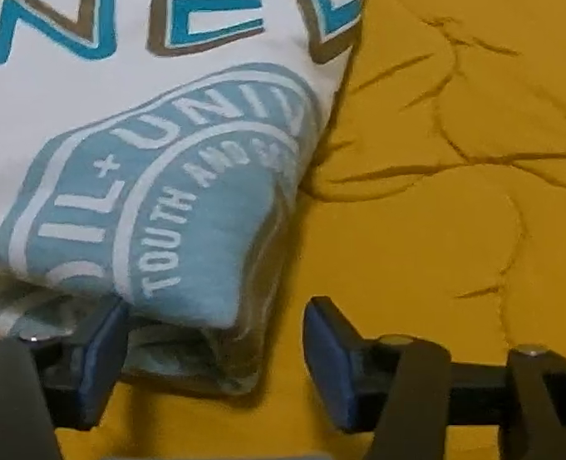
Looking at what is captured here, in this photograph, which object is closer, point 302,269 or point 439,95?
point 302,269

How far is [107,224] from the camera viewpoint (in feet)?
0.490

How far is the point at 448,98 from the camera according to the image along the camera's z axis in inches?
10.31

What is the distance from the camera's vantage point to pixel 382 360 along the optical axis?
0.102 m

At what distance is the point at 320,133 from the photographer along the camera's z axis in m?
0.228

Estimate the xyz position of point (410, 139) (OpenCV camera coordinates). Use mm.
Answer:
(52, -36, 246)

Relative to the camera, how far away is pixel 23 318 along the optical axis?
16.4cm

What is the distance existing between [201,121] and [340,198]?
2.46 inches

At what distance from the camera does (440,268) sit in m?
0.207

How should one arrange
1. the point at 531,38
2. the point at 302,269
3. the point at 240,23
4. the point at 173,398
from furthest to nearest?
the point at 531,38, the point at 240,23, the point at 302,269, the point at 173,398

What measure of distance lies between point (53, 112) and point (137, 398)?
0.101 m

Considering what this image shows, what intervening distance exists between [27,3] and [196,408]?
0.202 meters

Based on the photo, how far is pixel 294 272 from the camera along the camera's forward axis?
20.7 cm

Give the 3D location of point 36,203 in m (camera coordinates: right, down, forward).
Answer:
(-0.064, -0.006, 0.153)

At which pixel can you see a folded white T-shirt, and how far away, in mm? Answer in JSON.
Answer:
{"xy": [100, 95], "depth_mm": 205}

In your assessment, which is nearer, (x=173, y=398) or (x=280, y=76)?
(x=173, y=398)

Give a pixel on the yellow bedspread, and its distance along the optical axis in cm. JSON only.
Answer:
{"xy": [558, 20], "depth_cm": 29.9}

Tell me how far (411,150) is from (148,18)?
0.408 feet

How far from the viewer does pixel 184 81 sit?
0.211 metres
